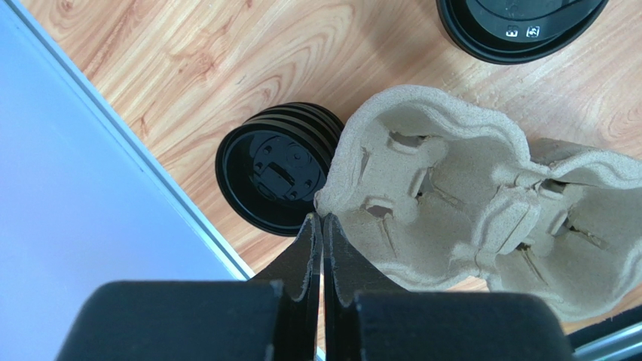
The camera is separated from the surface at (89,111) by 384 millimetres.
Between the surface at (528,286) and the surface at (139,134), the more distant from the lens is the surface at (139,134).
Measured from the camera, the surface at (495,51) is 185 millimetres away.
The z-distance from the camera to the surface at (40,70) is 361 millimetres.
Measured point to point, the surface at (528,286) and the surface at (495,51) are 152 millimetres apart.
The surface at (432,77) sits 275 millimetres from the camera.
